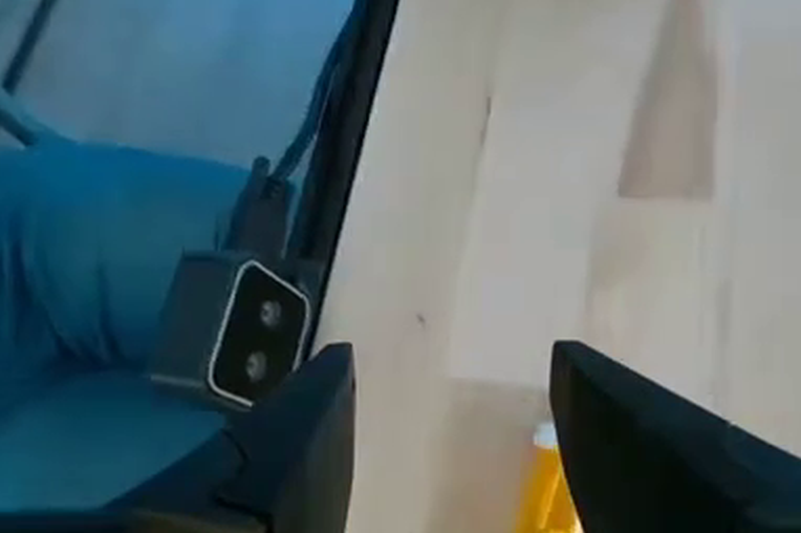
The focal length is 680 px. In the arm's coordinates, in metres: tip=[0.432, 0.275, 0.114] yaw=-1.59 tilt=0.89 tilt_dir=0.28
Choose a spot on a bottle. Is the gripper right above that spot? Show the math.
Bottle: pixel (537, 525)
Spot straight below the gripper: (568, 480)
Offset right in the picture ~ -0.010 m
Offset up in the picture ~ -0.013 m
Picture right, in the arm's axes = (cos(yaw), sin(yaw)) = (cos(-1.59), sin(-1.59)) = (-0.019, -1.000)
Picture up, in the arm's axes = (-sin(yaw), cos(yaw)) = (1.000, -0.019)
Move = offset right * picture right + offset up * picture up = -0.010 * (-0.019, -1.000) + (-0.013) * (1.000, -0.019) = (-0.013, 0.010) m
New position = tip + move = (0.432, 0.275) + (-0.013, 0.010) = (0.419, 0.285) m
Length of the move = sqrt((-0.013)**2 + 0.010**2) = 0.016 m
Lined up (within 0.02 m)? 0.016 < 0.02, so yes
